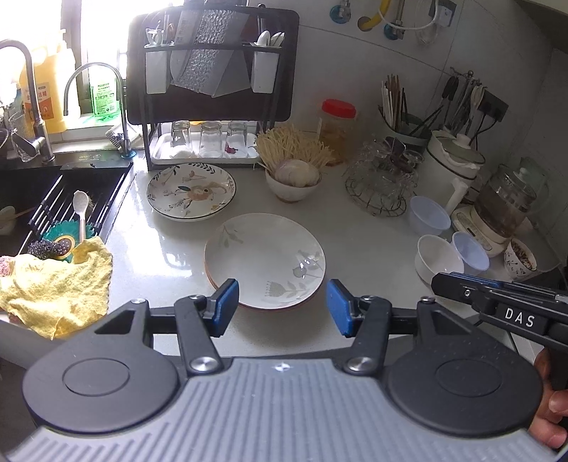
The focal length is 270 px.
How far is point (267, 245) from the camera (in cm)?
44.8
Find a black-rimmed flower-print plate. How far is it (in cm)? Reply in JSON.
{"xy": [192, 190], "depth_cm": 52.8}
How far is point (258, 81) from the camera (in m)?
0.49
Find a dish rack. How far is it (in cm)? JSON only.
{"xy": [203, 47], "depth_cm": 40.8}
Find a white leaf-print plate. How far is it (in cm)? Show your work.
Location: (265, 259)
Edges: (204, 258), (326, 263)
Apparent size = √((326 - 204)² + (263 - 258)²) = 122 px
Real size ≈ 18.4 cm
Depth = focal length × real size / apparent size = 270 × 18.4 / 122 = 40.7 cm
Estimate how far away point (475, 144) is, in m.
0.83
